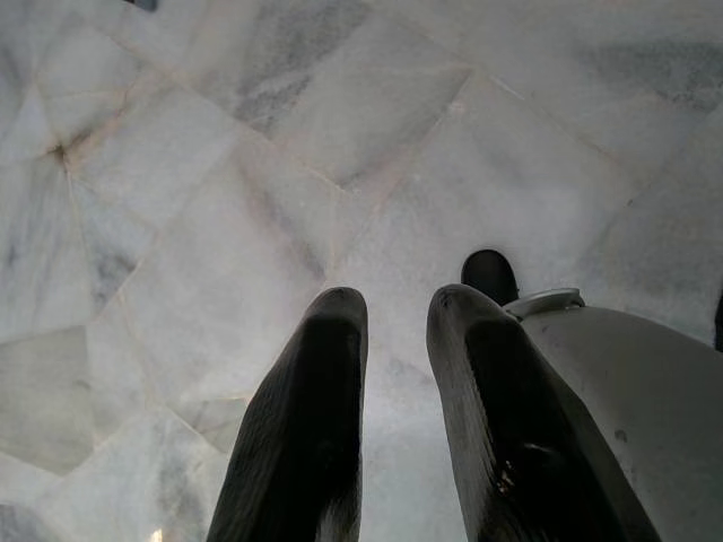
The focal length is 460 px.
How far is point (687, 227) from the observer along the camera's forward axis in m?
0.59

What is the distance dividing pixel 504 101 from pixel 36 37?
0.89 meters

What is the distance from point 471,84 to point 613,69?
0.617 ft

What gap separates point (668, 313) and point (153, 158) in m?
0.83

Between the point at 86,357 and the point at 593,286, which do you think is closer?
the point at 593,286

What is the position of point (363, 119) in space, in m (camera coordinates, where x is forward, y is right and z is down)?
(0.689, -0.002, -0.226)

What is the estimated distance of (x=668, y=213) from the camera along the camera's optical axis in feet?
1.95

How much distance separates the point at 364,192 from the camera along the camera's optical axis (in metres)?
0.69

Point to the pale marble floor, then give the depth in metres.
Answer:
(227, 169), 0.747 metres

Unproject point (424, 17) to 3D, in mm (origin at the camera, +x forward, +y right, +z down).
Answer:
(669, 88, -371)

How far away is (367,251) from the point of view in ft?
2.24

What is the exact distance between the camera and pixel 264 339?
2.385 ft

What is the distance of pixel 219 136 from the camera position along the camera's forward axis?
752mm

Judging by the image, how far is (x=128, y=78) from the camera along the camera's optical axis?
816 mm

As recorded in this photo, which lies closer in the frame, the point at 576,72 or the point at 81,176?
the point at 576,72

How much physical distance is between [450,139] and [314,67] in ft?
0.80

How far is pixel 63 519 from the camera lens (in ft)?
2.76
